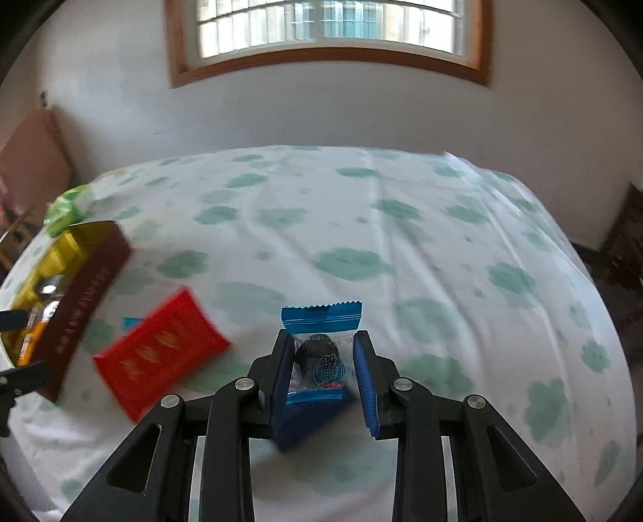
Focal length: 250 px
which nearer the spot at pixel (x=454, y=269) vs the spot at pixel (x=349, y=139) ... the spot at pixel (x=454, y=269)
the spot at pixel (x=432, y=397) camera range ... 65 millimeters
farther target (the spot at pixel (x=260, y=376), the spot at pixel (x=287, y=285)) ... the spot at pixel (x=287, y=285)
